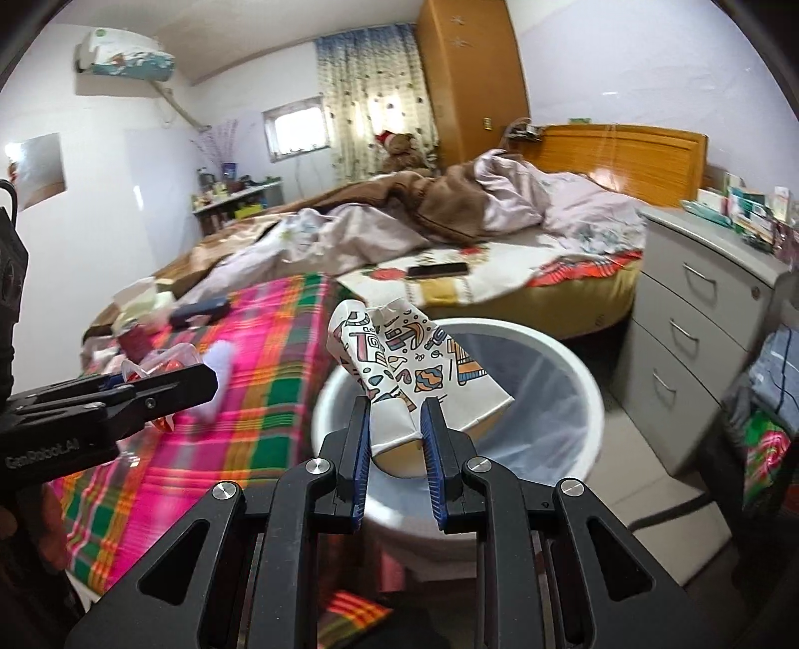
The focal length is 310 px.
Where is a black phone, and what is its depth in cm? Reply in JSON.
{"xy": [456, 269], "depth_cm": 73.2}
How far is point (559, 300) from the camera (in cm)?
63.2
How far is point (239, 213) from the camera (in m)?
2.209
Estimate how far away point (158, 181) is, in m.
1.567
